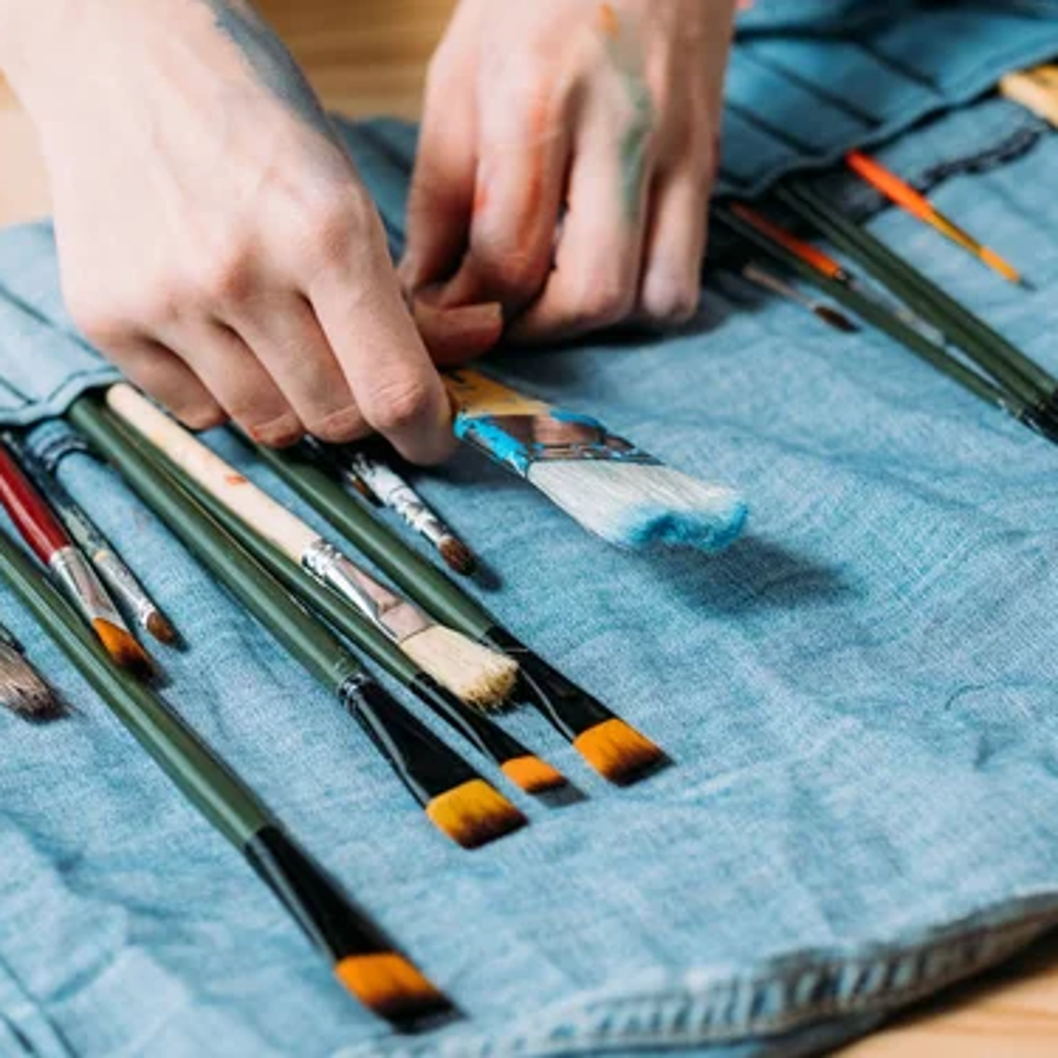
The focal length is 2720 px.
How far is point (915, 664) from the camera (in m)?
0.656
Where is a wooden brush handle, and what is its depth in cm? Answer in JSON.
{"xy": [213, 472], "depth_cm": 72.8}
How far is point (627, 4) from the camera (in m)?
0.796
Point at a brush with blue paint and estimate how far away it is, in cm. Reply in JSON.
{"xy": [593, 469], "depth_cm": 68.7}
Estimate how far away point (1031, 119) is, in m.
0.900
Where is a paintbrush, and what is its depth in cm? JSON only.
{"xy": [204, 782], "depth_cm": 62.3}
